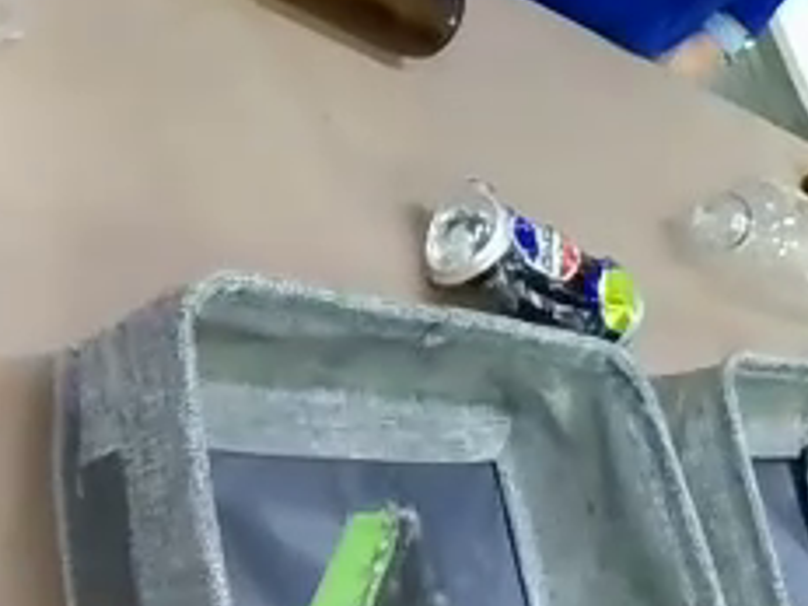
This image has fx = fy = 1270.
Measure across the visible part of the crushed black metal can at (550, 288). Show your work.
True size ~ 12.6 cm
Opposite edges: (431, 218), (627, 334)
Apparent size = sqrt((627 - 431)**2 + (334 - 218)**2) = 228 px
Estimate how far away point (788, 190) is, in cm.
111.7
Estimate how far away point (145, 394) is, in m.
0.384
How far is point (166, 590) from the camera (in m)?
0.356
